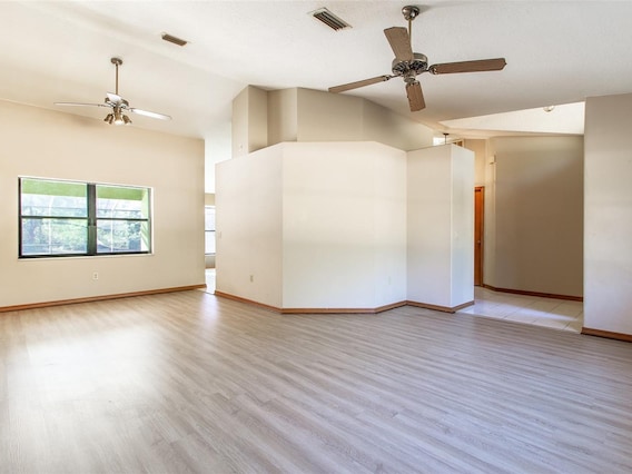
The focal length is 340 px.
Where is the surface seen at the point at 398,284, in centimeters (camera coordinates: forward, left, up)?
(539, -135, -77)

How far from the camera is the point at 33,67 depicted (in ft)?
15.0

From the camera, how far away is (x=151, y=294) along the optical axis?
6.71 meters

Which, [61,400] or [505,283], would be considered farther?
[505,283]

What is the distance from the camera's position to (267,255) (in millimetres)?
5277

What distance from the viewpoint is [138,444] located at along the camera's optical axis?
198 cm

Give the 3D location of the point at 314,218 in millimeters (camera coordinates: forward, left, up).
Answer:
(4958, 18, 270)

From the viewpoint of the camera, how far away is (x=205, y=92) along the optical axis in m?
5.55

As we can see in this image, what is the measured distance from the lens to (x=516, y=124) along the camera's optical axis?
19.7 feet

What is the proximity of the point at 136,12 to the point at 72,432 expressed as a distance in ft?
12.2

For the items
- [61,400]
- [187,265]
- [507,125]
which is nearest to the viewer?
[61,400]

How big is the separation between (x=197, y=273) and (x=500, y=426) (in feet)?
21.2

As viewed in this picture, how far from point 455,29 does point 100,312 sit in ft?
19.8

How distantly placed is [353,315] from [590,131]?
3837 mm

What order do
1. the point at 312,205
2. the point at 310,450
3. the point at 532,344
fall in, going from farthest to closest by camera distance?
the point at 312,205 > the point at 532,344 > the point at 310,450

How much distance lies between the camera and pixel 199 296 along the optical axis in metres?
6.48

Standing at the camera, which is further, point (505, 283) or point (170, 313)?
point (505, 283)

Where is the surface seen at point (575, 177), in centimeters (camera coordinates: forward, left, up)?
(597, -476, 109)

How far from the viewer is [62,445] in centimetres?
199

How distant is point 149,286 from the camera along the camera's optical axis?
673 cm

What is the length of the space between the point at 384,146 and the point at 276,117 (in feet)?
6.05

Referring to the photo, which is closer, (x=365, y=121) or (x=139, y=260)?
(x=365, y=121)

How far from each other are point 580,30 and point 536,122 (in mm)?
3369
